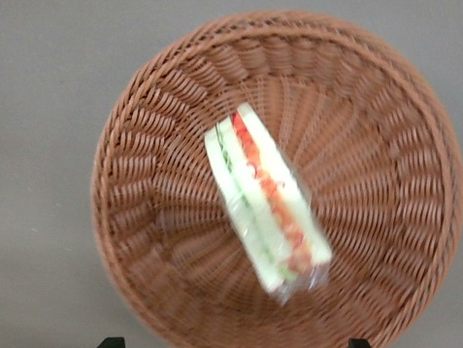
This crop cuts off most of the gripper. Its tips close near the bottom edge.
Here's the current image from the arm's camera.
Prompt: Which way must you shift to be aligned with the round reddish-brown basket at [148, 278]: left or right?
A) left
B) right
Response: A

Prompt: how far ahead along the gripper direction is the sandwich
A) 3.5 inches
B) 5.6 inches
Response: A

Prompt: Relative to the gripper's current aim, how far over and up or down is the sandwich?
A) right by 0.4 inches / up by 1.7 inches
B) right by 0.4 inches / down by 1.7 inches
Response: A

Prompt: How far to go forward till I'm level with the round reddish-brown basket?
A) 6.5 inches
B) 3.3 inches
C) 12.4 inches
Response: A

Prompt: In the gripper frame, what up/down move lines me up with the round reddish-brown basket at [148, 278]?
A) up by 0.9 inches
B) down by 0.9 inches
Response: B

